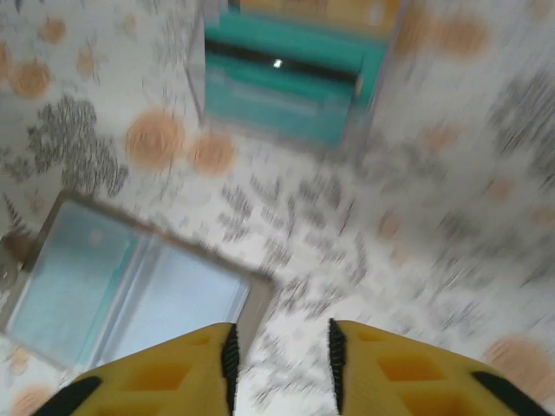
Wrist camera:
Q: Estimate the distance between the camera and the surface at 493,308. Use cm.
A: About 19.3 cm.
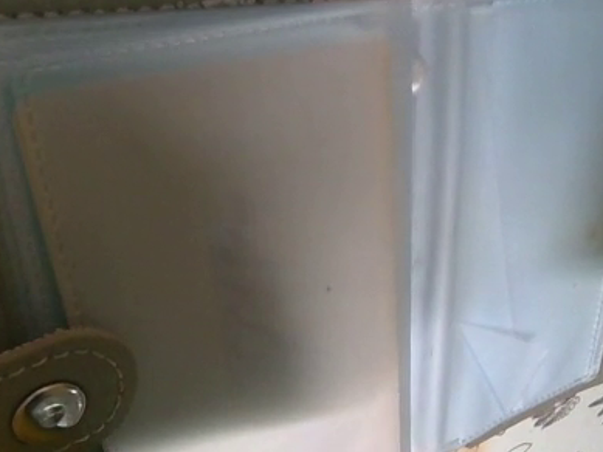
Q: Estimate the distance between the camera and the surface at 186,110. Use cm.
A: About 7.9 cm.
